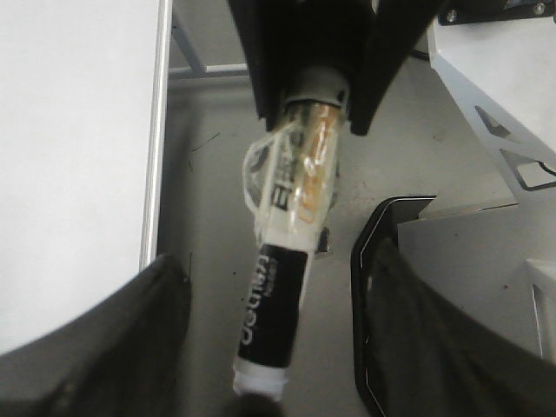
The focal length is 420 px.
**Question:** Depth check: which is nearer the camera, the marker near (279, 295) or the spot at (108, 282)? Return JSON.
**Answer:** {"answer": "marker near (279, 295)"}

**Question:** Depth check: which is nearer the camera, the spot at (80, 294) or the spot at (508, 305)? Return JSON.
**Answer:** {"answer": "spot at (80, 294)"}

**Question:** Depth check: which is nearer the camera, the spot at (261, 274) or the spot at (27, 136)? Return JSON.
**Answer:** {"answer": "spot at (261, 274)"}

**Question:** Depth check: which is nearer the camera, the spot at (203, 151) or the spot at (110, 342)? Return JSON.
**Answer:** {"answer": "spot at (110, 342)"}

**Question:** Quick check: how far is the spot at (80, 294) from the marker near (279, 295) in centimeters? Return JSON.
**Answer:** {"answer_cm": 32.3}

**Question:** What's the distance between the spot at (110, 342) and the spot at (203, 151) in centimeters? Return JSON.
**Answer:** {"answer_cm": 116.0}

